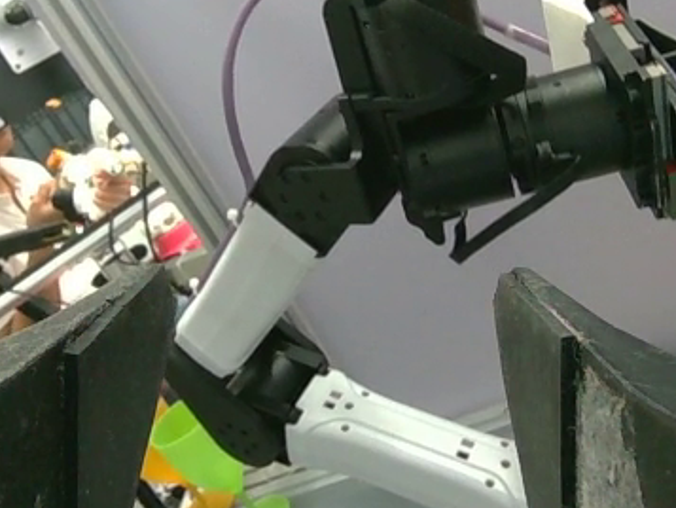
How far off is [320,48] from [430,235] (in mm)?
360

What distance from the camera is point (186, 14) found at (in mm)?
699

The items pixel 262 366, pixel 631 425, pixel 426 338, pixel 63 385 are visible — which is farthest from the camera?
pixel 426 338

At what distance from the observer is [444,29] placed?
1.063 feet

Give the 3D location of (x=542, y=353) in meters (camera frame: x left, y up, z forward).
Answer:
(-0.030, -0.014, 0.110)

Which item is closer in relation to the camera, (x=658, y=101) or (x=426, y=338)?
(x=658, y=101)

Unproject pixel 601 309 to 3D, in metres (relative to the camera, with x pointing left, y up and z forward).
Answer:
(-0.273, -0.057, 0.771)

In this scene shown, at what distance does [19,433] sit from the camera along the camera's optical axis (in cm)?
8.6

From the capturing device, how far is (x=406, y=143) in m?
0.36

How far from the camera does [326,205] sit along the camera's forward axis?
1.250 feet

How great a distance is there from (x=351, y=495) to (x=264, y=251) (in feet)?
1.66

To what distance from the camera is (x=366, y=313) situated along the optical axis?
2.703ft

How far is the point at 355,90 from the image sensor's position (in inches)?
14.11

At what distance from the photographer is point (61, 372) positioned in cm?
9.7

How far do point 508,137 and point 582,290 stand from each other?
18.04 inches

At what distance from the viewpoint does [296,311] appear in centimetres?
82.3

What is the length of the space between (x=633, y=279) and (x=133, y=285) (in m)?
0.70

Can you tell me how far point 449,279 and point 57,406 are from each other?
27.80 inches

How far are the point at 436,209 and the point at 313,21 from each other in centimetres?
37.5

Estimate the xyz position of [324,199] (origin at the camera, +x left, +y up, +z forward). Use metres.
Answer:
(0.007, 0.028, 0.379)

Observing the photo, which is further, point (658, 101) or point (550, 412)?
point (658, 101)

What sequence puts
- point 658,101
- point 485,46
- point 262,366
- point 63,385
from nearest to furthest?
point 63,385
point 658,101
point 485,46
point 262,366

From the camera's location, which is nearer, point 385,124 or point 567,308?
point 567,308
